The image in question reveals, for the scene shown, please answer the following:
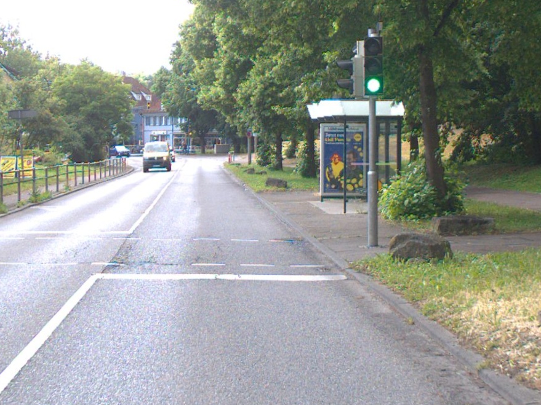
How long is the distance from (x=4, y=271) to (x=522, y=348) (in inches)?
317

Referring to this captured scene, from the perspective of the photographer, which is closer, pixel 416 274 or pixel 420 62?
pixel 416 274

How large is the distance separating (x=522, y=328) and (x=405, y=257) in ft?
18.4

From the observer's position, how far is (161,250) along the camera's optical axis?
52.8ft

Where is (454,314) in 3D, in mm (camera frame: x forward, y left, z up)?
(9019, -1642, -957)

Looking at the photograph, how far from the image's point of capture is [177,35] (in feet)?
192

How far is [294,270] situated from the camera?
1362cm

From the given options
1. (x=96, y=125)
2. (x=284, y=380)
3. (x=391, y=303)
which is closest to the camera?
(x=284, y=380)

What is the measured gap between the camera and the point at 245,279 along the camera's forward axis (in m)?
12.6

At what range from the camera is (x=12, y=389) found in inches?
257

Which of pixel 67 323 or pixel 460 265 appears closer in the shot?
pixel 67 323

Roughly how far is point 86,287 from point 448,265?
4462 mm

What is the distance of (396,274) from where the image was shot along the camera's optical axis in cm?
1195

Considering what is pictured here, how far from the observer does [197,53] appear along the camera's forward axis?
189 ft

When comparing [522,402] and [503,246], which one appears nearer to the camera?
[522,402]

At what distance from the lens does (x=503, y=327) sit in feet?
26.3

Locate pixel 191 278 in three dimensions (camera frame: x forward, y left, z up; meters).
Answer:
(12.67, 1.02, -0.92)

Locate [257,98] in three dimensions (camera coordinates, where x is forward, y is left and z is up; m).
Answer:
(41.40, 0.53, 4.16)

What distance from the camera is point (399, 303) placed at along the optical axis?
10.3 meters

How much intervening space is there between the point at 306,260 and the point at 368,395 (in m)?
8.44

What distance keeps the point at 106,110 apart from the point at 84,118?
171 centimetres

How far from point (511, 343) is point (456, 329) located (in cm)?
92

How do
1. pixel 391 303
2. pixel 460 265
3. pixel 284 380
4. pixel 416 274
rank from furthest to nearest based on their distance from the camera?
pixel 460 265 > pixel 416 274 > pixel 391 303 > pixel 284 380
